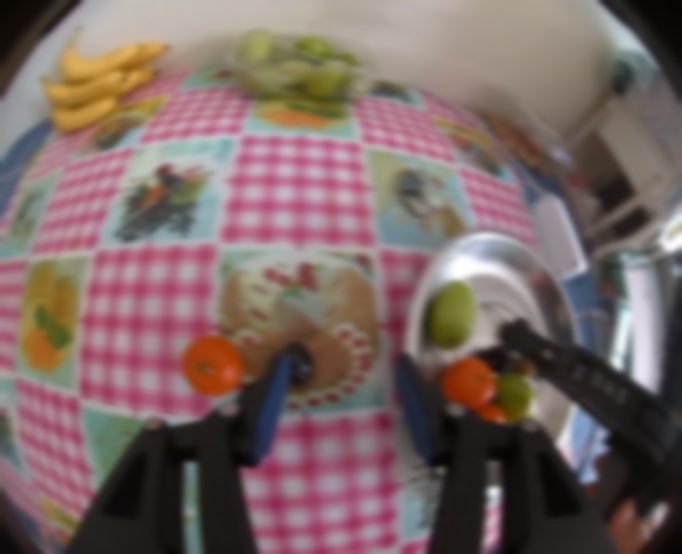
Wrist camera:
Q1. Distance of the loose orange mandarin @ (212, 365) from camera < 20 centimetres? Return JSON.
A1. {"value": true}

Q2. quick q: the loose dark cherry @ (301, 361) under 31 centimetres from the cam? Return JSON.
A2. {"value": true}

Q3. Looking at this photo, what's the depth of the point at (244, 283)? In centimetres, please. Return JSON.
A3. {"value_cm": 17.7}

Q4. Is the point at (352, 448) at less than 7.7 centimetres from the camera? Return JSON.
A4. {"value": false}

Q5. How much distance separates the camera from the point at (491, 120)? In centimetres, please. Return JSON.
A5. {"value_cm": 34.6}

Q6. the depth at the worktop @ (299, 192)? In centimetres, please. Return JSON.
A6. {"value_cm": 21.0}

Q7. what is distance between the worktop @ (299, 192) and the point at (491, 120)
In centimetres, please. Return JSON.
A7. {"value_cm": 41.5}

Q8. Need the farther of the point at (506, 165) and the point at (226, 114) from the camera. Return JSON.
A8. {"value": "point at (506, 165)"}

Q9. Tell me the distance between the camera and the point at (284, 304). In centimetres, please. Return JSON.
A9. {"value_cm": 17.9}

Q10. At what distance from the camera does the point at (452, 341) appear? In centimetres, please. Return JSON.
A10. {"value_cm": 17.2}

